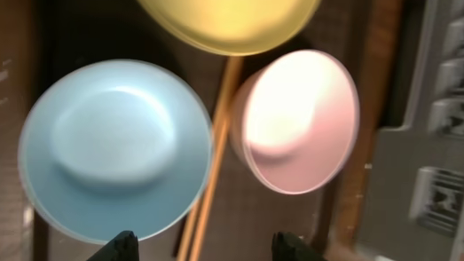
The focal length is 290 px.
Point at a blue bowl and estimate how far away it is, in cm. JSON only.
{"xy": [115, 146], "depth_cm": 22.6}
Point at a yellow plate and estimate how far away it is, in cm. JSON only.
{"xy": [233, 19], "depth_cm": 24.0}
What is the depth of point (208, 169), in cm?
20.9
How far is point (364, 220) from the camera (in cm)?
35.2
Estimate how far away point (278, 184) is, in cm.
24.8
